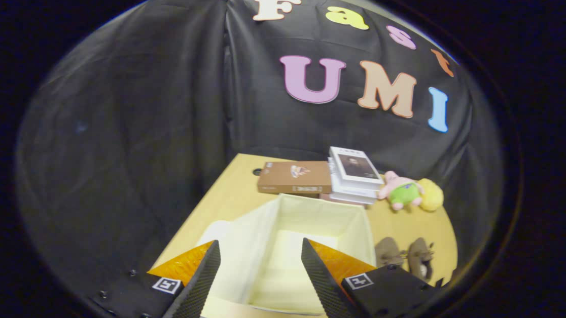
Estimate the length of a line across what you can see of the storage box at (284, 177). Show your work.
Real span ≈ 26.8 cm
Edges: (259, 177), (330, 177)
Apparent span = 330 - 259 = 71 px
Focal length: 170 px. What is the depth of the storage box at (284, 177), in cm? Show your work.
Depth = focal length × real span / apparent span = 170 × 26.8 / 71 = 64.2 cm
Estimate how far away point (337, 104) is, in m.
0.728
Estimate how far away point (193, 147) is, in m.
0.728
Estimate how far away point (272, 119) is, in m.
0.903
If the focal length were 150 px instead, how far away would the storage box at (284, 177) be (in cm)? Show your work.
Depth = focal length × real span / apparent span = 150 × 26.8 / 71 = 56.6 cm
